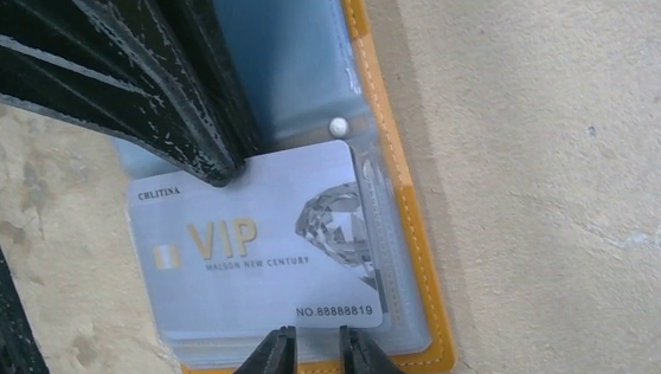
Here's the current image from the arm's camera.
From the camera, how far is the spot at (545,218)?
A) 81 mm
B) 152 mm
B
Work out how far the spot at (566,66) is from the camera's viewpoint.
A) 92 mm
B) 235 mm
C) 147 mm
C
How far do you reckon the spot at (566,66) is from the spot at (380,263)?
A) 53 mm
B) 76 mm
B
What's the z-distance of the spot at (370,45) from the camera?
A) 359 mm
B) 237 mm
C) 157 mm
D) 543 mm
C
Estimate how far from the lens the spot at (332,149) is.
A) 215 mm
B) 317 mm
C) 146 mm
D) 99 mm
C
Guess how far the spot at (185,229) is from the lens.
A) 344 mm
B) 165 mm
B
